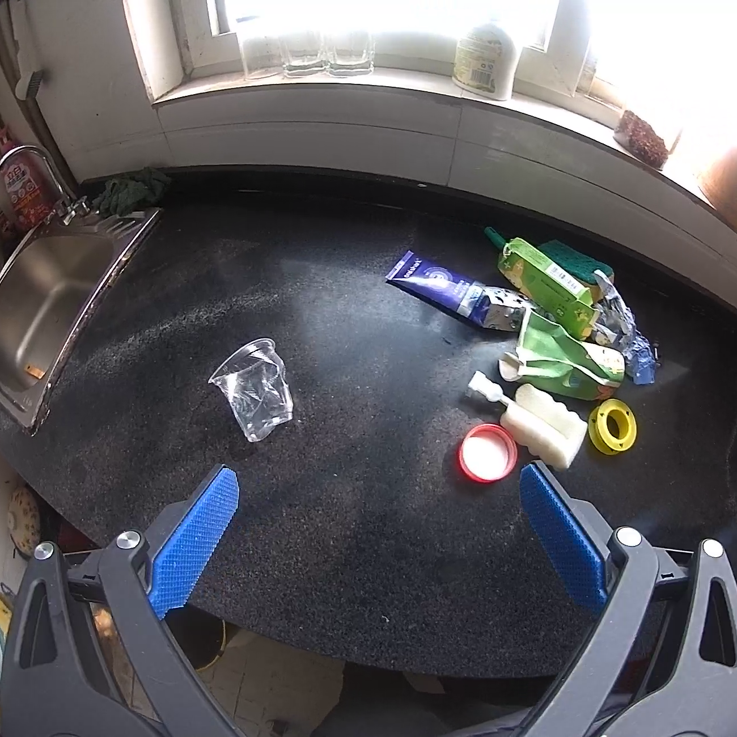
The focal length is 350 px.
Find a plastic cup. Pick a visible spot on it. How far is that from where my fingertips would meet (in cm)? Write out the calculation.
Where the fingertips would meet: pixel (374, 458), depth ≈ 13.1 cm
Plastic cup: pixel (255, 392), depth ≈ 31.4 cm
Forward = object depth - fingertip depth = 31.4 - 13.1 = 18.3 cm
Right of the fingertips ≈ -11.3 cm
Down from the fingertips ≈ -1.2 cm
Distance = √(forward² + right² + down²) = √(18.3² + (-11.3)² + (-1.2)²) = 21.5 cm
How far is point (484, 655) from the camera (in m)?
0.212
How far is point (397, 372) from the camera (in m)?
0.331
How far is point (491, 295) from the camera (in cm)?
32.4
